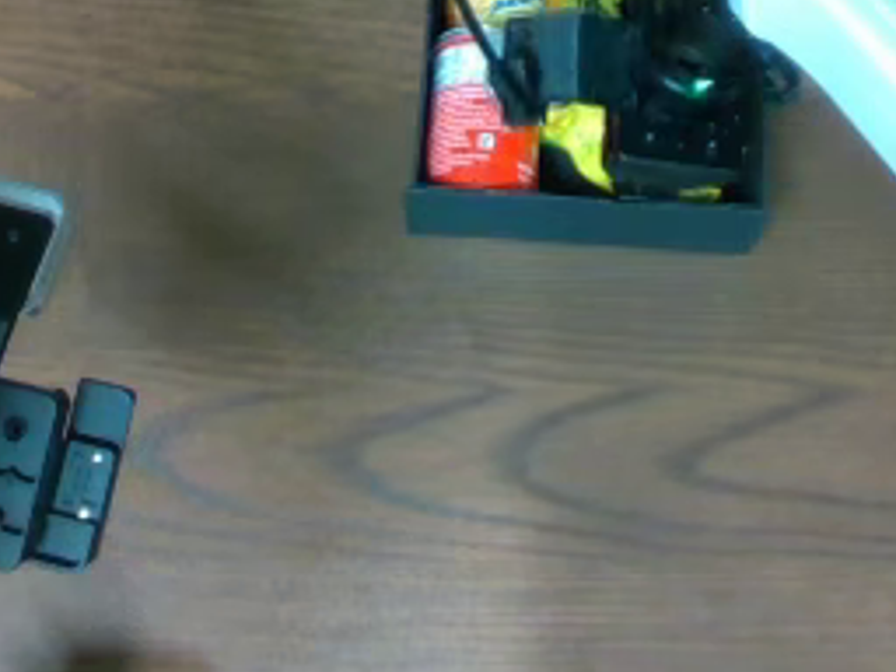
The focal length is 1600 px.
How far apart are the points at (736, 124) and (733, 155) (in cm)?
1.9
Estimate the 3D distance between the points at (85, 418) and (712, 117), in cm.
34.5
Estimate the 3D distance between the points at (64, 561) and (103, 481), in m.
0.033
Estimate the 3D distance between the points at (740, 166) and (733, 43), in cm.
9.0
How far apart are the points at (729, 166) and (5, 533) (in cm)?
39.4
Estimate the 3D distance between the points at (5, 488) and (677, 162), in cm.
36.8
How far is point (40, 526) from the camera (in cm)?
56.2
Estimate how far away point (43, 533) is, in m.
0.575
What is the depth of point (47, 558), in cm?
57.5
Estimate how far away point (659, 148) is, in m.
0.788
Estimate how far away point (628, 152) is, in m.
0.784
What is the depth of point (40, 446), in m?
0.552
